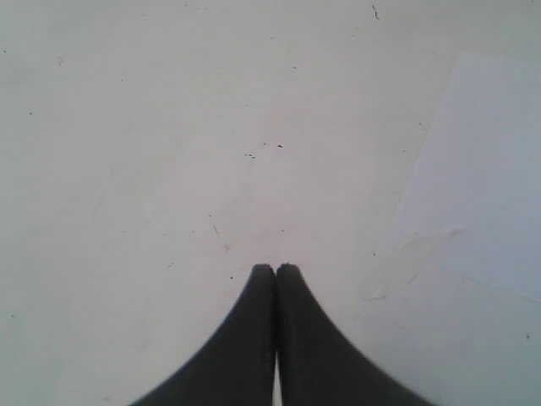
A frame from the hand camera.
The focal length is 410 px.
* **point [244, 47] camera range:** 41 cm
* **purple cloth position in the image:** Not in view
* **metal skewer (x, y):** Metal skewer not visible
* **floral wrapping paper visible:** No
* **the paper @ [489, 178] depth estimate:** 28 cm
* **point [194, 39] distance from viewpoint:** 44 cm
